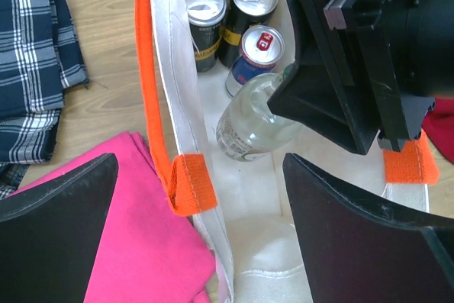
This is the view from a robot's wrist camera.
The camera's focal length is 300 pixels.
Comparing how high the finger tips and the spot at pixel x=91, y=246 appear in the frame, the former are higher.
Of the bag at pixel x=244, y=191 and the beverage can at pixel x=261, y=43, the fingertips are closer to the beverage can.
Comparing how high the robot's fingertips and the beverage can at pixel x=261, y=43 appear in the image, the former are lower.
